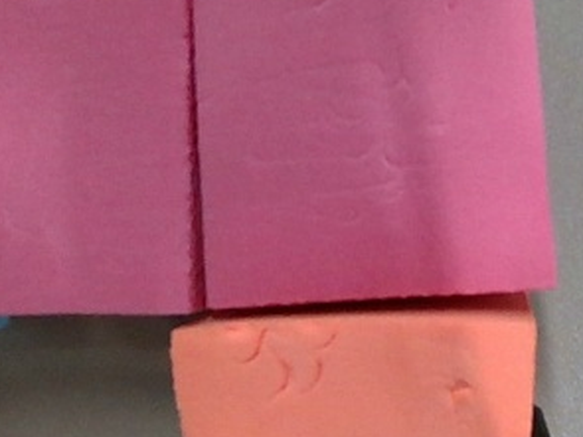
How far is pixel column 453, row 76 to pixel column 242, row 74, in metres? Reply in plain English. 0.036 m or so.
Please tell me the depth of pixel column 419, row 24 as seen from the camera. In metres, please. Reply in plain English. I'd estimate 0.129 m.
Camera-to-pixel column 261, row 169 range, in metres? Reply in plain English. The depth is 0.133 m.
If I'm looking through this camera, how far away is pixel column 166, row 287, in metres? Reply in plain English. The depth is 0.134 m.
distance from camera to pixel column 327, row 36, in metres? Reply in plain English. Somewhere near 0.132 m.
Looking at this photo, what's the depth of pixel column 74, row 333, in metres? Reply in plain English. Maybe 0.206 m.
